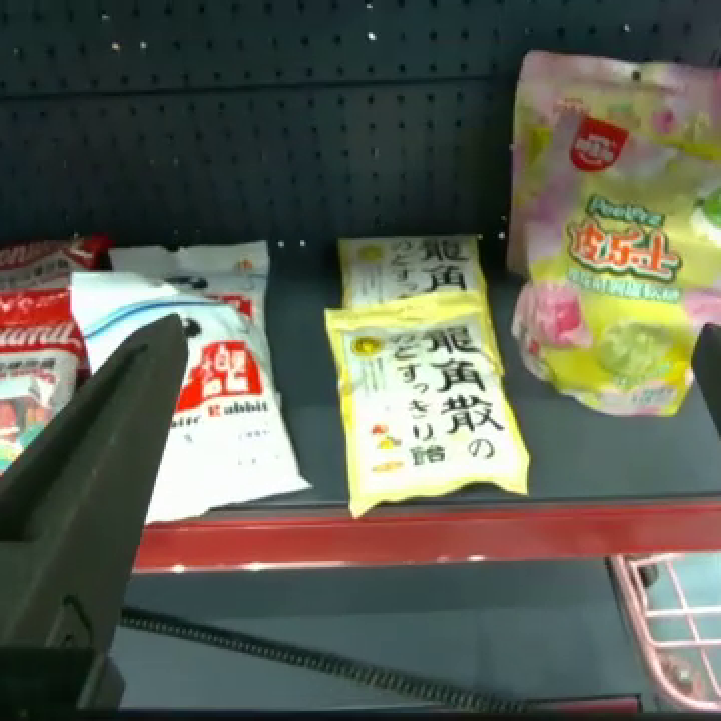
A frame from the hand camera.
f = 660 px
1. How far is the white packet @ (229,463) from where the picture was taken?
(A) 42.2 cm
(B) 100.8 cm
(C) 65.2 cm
A
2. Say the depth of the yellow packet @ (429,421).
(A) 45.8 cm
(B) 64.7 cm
A
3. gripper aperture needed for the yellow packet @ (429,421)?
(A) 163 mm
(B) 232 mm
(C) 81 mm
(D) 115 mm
D
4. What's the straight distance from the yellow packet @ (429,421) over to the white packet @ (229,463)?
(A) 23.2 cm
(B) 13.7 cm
B
